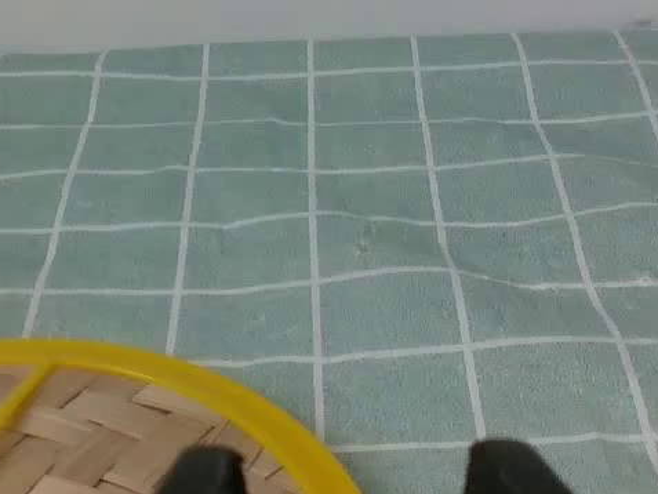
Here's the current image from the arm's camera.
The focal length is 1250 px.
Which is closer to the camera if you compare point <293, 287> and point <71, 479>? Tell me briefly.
point <71, 479>
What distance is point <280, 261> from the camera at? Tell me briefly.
It's about 17.2 in away.
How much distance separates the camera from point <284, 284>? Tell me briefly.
16.7 in from the camera.
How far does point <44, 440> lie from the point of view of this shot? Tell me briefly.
Somewhere near 13.0 in.
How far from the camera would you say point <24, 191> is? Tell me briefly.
Estimated at 18.8 in.
